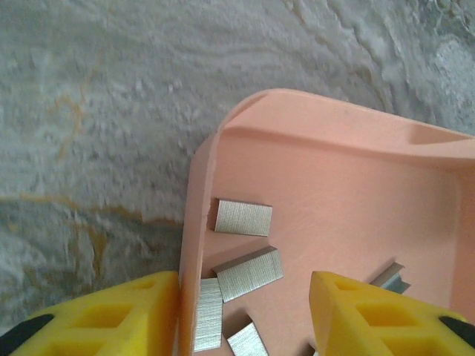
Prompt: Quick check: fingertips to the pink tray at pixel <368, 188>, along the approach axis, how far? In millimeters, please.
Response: 59

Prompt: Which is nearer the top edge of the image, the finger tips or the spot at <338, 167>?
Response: the spot at <338, 167>

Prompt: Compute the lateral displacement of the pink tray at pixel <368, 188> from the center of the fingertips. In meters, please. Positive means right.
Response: 0.061

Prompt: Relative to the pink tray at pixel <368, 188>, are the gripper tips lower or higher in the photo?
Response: lower

